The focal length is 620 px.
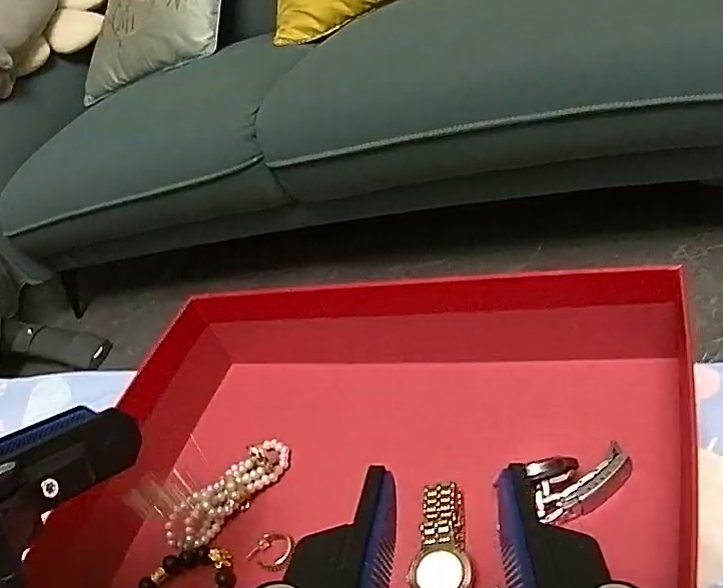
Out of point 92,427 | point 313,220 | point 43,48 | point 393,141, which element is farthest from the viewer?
point 43,48

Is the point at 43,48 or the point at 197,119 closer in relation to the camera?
the point at 197,119

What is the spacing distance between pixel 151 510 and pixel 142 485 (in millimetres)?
13

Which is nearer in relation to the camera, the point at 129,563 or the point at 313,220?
the point at 129,563

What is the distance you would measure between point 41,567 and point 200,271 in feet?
3.743

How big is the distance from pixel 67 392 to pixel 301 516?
229mm

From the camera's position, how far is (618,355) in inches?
9.50

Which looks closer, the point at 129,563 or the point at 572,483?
the point at 572,483

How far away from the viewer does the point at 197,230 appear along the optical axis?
995 mm

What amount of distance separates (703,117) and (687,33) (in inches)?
3.94

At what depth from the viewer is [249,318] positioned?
307mm

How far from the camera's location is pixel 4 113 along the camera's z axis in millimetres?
1175

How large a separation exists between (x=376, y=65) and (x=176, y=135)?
337 mm

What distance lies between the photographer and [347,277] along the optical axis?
109.6 centimetres

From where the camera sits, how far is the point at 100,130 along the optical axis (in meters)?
1.050

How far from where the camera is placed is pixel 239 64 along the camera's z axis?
0.989 metres

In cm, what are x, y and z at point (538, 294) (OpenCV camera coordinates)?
(7.0, 0.0, 23.8)

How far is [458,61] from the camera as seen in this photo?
70.5cm

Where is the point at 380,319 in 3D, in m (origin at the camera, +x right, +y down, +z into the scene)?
(0.008, 0.011, 0.277)

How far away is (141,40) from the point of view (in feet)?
3.878

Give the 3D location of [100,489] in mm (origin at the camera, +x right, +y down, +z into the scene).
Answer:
(-119, 85, 249)

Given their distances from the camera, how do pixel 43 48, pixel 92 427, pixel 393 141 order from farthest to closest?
pixel 43 48
pixel 393 141
pixel 92 427

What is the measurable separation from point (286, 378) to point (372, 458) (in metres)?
0.077
